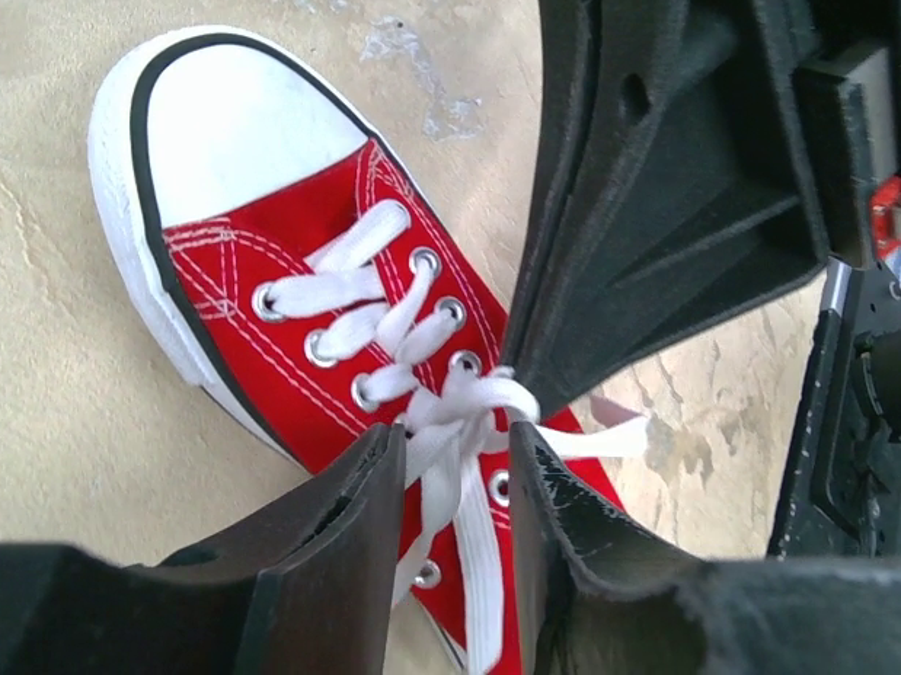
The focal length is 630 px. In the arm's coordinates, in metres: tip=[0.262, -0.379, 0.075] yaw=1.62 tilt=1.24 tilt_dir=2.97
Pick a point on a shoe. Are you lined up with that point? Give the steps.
Shoe: pixel (322, 312)
Where the gripper would land, going straight down: (442, 441)
Error right in the picture ~ -0.029 m
Error up in the picture ~ 0.031 m
Picture right, in the arm's axes = (cos(yaw), sin(yaw)) = (cos(1.62), sin(1.62)) = (-0.049, 0.999)
Picture up, in the arm's axes = (-sin(yaw), cos(yaw)) = (-0.999, -0.049)
Move = error right * picture right + error up * picture up = -0.029 * (-0.049, 0.999) + 0.031 * (-0.999, -0.049) = (-0.030, -0.030) m
Goal = tip + move = (0.262, -0.379) + (-0.030, -0.030) = (0.232, -0.409) m
Length of the move = sqrt((-0.030)**2 + (-0.030)**2) = 0.042 m
Lined up (within 0.02 m)? 0.042 >= 0.02, so no
